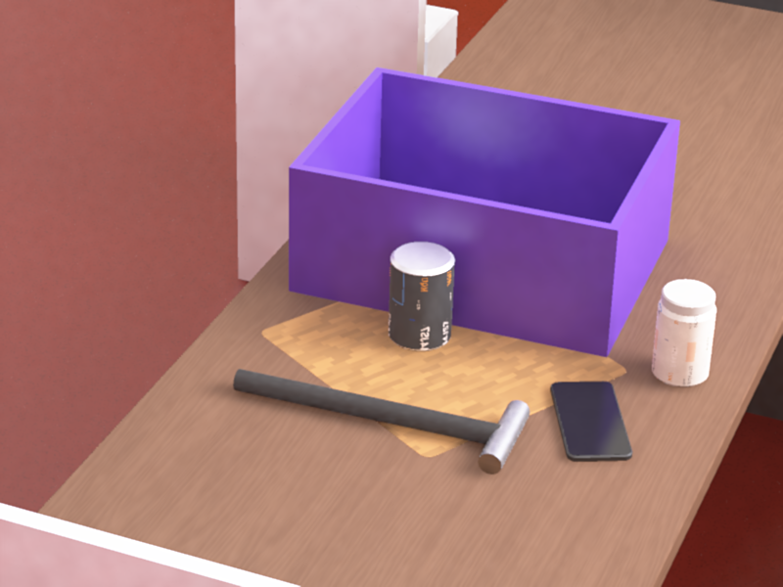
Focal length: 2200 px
The 3D distance between the jar at (684, 333) and the can at (421, 296) comes to 0.30 m.
The 3D distance between the point at (397, 547) and the point at (120, 146) comes to 2.51 m.
The 3D distance between the hammer at (397, 414) and the phone at (590, 422) comes to 0.21 m.
The 3D distance between the point at (427, 45) and the point at (403, 581) comes to 1.96 m.
